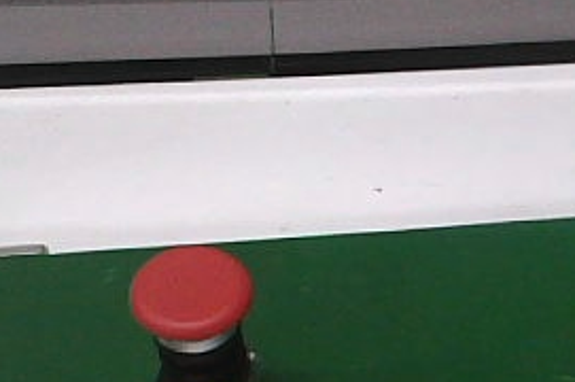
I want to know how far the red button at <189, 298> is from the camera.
12.6 inches
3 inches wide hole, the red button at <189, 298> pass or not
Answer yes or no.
Yes
